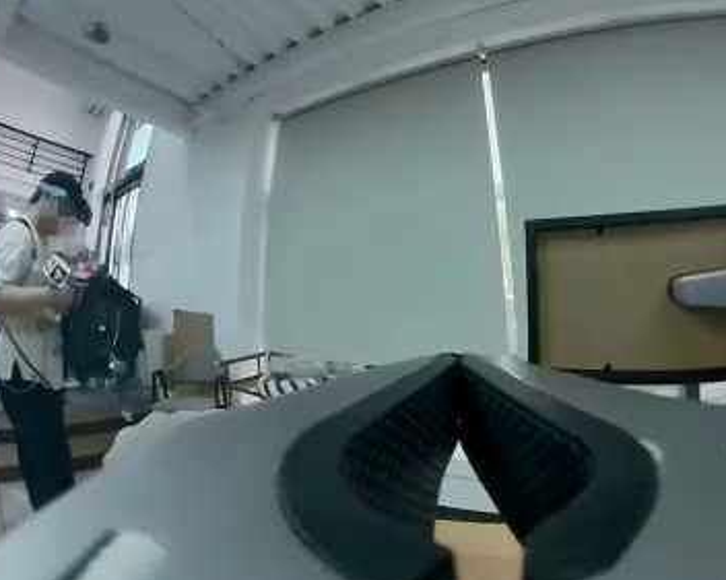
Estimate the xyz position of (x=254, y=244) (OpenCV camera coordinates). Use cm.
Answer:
(-81.9, -31.5, 240.2)

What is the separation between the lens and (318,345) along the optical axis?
2.143 metres

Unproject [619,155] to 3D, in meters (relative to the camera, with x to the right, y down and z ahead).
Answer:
(1.198, -0.595, 1.037)

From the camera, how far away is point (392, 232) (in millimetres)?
1790

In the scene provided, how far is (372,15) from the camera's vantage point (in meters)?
1.550

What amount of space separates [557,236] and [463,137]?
5.110 ft

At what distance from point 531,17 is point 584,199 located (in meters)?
1.104

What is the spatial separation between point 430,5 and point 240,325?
246.1 centimetres

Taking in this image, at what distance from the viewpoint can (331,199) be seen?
81.36 inches

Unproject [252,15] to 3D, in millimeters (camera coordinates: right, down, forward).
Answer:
(-897, -1752, 1647)

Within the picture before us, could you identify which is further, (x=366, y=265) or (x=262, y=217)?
(x=262, y=217)

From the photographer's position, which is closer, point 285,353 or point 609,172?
point 609,172

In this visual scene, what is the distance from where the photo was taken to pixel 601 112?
3.478ft

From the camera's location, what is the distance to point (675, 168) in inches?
34.64

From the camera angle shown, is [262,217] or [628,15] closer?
[628,15]

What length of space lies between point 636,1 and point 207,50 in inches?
118.36

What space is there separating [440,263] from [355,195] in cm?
72.8

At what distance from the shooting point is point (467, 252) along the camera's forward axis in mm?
1533

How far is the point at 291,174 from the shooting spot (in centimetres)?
231.0

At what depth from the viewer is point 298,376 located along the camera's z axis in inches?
64.55

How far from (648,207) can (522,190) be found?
24.88 inches
